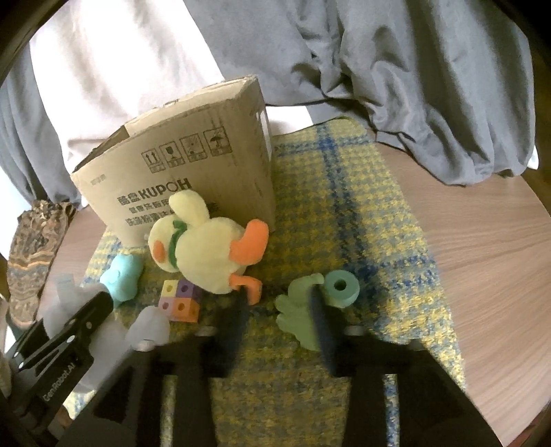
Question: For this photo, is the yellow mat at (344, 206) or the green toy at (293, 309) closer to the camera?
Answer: green toy

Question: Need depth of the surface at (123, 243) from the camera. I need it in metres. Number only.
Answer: 0.259

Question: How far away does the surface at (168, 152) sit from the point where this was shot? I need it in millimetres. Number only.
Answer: 149

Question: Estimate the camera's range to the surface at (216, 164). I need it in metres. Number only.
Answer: 0.162

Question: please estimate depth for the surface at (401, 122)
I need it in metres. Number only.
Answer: 0.282

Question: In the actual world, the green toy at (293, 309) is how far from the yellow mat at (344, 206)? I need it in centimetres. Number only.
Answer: 14.6

